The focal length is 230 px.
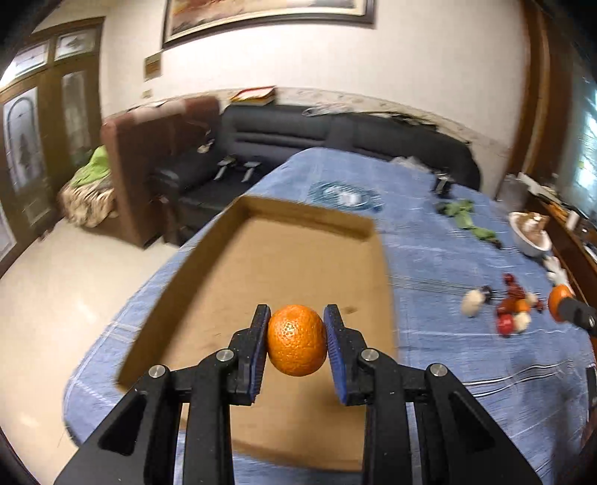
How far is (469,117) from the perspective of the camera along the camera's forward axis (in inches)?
41.38

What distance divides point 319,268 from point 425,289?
0.477 ft

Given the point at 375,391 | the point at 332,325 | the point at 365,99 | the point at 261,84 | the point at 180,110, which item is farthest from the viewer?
the point at 261,84

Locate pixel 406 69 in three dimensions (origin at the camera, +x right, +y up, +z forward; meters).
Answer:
(0.729, 1.211, 1.034)

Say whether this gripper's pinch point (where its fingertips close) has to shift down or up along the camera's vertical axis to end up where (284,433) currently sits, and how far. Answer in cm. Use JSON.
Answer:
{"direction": "down", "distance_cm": 10.3}

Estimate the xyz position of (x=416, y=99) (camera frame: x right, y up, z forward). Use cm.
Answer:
(80.1, 101.9, 113.8)

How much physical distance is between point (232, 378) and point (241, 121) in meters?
1.624

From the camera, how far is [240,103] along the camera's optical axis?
1.352 m

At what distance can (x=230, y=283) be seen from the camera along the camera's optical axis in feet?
0.794

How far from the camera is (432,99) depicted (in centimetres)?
109.7

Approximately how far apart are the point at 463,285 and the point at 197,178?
133.6 cm

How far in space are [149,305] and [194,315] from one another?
0.056 metres

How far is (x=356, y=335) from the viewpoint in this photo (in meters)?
0.092

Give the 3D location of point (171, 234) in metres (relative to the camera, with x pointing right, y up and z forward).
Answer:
(-0.829, 0.111, 1.355)

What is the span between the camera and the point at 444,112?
1113mm

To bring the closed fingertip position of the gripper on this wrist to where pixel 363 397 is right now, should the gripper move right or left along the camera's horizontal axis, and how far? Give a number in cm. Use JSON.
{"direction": "right", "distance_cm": 2.3}

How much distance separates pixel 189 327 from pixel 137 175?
1.336m

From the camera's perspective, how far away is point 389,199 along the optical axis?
463 millimetres

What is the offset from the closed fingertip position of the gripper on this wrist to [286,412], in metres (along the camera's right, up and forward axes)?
(-0.008, -0.091, 0.017)

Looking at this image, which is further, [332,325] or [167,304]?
[167,304]

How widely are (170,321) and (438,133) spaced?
1.623 meters

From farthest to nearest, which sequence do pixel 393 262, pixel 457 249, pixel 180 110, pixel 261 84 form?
pixel 261 84, pixel 180 110, pixel 457 249, pixel 393 262

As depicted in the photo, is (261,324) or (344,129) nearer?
(261,324)

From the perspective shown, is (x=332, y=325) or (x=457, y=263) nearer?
(x=332, y=325)

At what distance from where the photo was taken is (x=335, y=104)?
125.7 cm

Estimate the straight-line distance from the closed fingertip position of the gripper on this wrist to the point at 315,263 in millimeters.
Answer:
153

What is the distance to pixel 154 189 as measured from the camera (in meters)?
1.201
